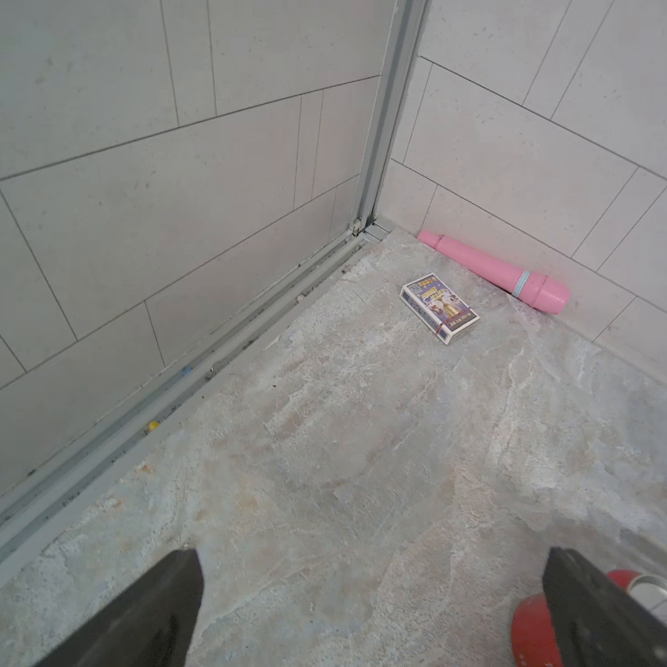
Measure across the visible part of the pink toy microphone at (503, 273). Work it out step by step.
Actual size ≈ 22.7 cm
Edge pixels: (420, 231), (565, 304)
Size in pixels = √((565 − 420)² + (304 − 231)²) = 162 px
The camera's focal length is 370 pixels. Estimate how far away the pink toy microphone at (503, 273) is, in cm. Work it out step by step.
Depth = focal length × actual size / size in pixels = 370 × 22.7 / 162 = 51.8 cm
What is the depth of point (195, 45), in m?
0.244
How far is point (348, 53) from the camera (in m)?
0.387
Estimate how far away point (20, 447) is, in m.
0.278
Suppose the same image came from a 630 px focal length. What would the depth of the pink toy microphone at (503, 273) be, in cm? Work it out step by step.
Depth = focal length × actual size / size in pixels = 630 × 22.7 / 162 = 88.3 cm
